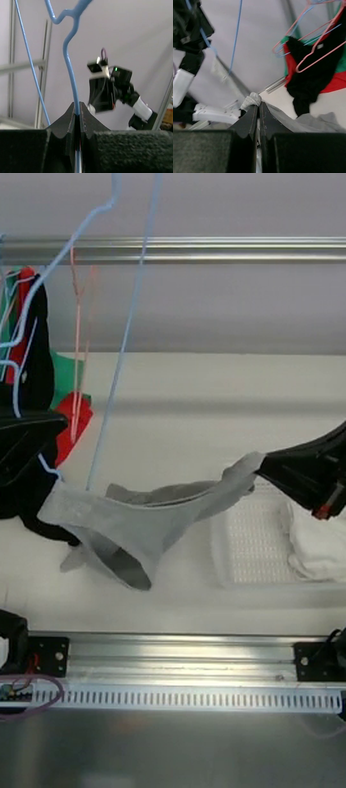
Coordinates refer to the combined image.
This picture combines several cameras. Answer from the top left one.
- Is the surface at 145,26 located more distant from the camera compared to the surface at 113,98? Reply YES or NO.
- YES
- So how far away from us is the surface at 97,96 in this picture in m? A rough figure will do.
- 0.40 meters
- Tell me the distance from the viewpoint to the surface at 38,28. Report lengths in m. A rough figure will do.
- 0.88 meters
